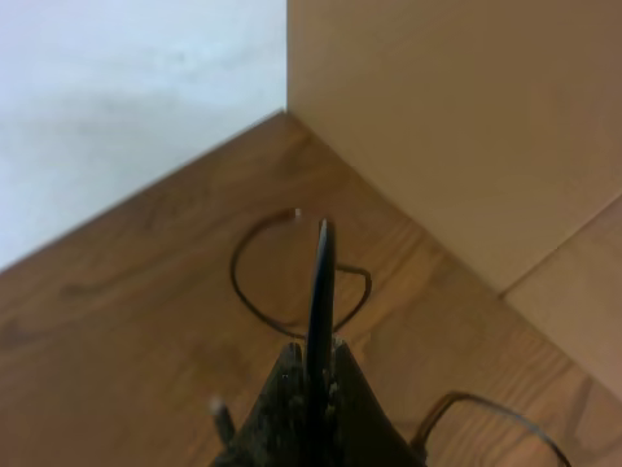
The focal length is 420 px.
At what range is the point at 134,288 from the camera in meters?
0.486

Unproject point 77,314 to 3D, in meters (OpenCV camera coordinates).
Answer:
(-0.262, 0.091, 0.464)

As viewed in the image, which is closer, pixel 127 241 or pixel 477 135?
pixel 477 135

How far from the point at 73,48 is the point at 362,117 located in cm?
31.8

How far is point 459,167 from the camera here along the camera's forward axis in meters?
0.450

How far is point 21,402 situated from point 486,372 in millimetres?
488

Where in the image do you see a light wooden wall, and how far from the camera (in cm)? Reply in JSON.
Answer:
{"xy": [504, 118], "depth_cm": 37.7}

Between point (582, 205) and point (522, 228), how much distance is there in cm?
7.1

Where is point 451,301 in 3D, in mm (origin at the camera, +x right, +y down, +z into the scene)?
(170, 82, 510)

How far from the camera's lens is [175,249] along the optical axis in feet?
1.693

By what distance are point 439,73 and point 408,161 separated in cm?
12.5

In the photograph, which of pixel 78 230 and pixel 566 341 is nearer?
pixel 566 341

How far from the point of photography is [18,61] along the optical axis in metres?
0.352

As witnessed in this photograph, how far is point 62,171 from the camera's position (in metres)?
0.455

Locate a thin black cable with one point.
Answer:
(368, 282)

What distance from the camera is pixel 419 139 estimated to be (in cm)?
47.1

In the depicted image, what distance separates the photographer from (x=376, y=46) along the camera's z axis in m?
0.440

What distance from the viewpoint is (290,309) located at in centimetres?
48.9

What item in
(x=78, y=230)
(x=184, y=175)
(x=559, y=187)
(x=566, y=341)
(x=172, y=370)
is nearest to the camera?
(x=559, y=187)
